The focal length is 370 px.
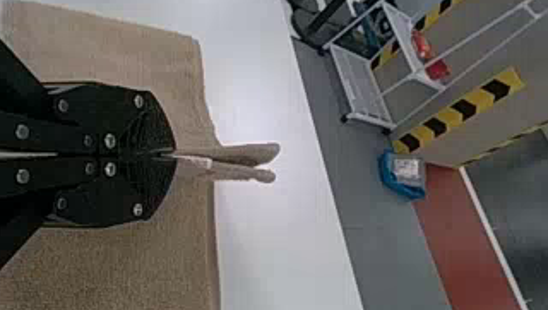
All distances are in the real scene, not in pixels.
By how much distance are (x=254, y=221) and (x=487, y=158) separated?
141.53 inches

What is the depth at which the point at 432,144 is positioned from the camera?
2.242m

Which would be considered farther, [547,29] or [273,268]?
[547,29]

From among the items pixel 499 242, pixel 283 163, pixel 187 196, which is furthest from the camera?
pixel 499 242

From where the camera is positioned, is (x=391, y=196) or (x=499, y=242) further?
(x=499, y=242)

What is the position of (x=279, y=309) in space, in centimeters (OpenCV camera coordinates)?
(0.6, 14.9, 36.1)

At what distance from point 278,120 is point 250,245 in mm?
184

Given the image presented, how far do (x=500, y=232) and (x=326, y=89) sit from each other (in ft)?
6.008

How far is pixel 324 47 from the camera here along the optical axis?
2324 millimetres

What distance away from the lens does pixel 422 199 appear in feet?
7.395

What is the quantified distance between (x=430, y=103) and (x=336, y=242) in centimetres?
193.1

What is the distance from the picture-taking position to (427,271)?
75.50 inches

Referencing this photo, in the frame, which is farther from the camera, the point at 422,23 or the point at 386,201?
the point at 422,23

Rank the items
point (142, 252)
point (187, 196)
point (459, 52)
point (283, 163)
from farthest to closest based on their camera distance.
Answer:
point (459, 52) > point (283, 163) > point (187, 196) > point (142, 252)

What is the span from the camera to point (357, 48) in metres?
2.657

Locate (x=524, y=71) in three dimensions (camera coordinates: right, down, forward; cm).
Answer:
(126.2, -42.3, 177.1)

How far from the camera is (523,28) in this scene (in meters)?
1.662

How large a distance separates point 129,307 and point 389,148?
2.208 m

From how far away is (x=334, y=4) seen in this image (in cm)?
225.0

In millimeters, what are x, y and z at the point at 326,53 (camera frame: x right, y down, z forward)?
(340, -653, 2380)

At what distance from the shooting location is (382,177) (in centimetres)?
207.8

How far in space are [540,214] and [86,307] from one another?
4315mm

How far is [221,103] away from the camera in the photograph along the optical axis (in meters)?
0.454
